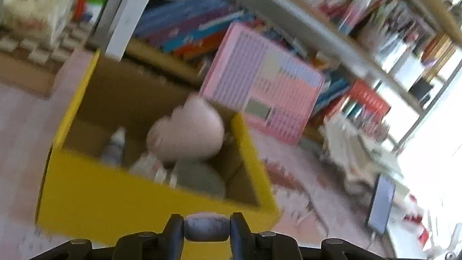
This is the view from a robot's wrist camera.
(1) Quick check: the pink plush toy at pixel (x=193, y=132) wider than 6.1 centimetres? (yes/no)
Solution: Yes.
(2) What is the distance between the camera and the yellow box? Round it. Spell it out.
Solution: Twenty-six centimetres.
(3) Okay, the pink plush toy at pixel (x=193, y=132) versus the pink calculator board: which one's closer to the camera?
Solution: The pink plush toy.
